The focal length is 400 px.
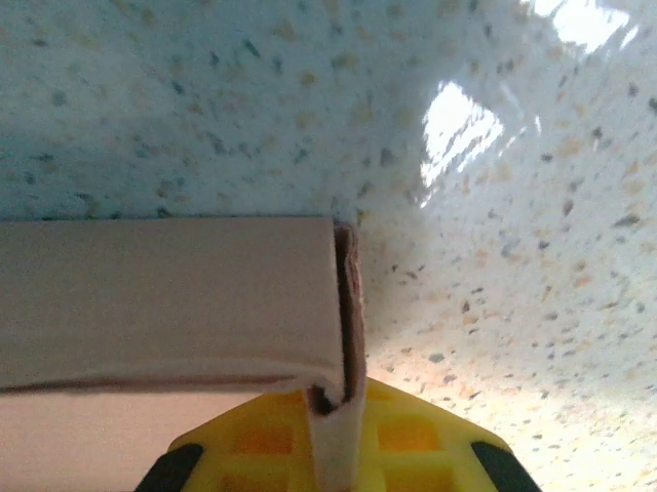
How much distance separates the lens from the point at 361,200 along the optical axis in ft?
0.235

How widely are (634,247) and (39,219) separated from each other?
0.376 ft

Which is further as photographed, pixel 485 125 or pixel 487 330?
pixel 487 330

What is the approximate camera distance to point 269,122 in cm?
6.3

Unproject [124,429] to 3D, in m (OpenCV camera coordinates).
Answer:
(-0.061, 0.054, 0.119)

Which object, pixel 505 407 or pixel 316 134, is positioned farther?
pixel 505 407

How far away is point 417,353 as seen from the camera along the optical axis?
0.098m

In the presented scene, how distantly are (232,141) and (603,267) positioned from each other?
7.8cm

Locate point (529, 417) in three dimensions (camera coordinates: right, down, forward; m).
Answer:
(0.059, 0.050, 0.119)

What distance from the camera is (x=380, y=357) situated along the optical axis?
99mm

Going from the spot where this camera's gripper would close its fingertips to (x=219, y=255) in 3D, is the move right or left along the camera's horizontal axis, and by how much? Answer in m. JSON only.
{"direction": "left", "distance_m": 0.019}

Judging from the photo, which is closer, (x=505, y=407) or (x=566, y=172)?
(x=566, y=172)

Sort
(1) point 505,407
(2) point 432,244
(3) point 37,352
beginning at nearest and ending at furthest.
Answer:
1. (3) point 37,352
2. (2) point 432,244
3. (1) point 505,407

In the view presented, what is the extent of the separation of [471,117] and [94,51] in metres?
0.056

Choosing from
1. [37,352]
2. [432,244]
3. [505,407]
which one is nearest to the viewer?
[37,352]

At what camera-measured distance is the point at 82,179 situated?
67mm

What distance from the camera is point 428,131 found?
0.064m

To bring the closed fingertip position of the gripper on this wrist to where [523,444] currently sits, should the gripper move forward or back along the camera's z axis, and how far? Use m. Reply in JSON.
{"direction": "forward", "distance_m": 0.036}

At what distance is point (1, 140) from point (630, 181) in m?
0.106

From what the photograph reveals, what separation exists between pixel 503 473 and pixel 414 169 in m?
0.047

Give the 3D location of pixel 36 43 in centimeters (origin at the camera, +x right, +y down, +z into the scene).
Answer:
(-4.0, -2.8, 5.5)

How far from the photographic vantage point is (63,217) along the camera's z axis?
0.072 metres

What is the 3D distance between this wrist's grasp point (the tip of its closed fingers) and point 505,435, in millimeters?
67

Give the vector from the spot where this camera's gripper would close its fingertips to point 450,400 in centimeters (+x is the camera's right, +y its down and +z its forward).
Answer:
(3.2, 0.7, 1.8)

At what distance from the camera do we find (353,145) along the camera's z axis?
65 millimetres

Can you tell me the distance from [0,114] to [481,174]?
3.03 inches

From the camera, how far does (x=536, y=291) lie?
8.7cm
